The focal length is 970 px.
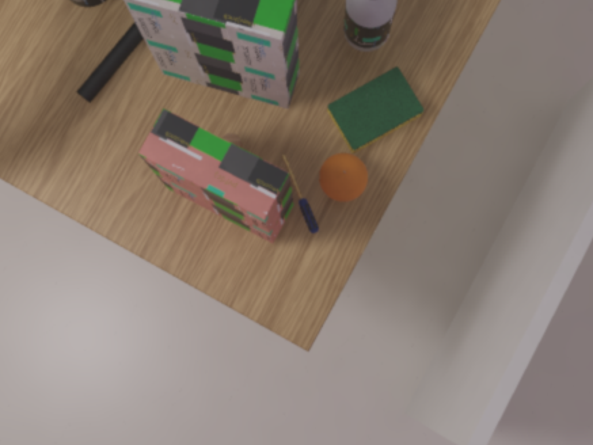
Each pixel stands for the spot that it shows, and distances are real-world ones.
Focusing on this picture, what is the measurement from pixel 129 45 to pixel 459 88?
35.44 inches

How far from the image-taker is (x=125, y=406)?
194.9 cm

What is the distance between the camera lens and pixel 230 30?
42.06 inches

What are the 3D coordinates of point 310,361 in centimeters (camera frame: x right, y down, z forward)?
(2.7, 28.0, 195.6)

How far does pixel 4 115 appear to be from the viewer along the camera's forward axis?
1.35 m

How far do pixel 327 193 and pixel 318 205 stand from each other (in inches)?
1.64

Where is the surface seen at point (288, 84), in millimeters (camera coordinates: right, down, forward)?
(-11, -178, 1248)

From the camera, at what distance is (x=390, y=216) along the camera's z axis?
1994 mm

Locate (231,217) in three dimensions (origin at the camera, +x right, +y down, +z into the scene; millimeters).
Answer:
(-85, -6, 1263)

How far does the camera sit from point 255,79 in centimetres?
123.8

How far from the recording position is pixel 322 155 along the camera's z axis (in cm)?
133.4

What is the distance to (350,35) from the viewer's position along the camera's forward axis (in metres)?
1.32

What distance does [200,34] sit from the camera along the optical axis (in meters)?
1.12

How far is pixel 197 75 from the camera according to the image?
1303 millimetres
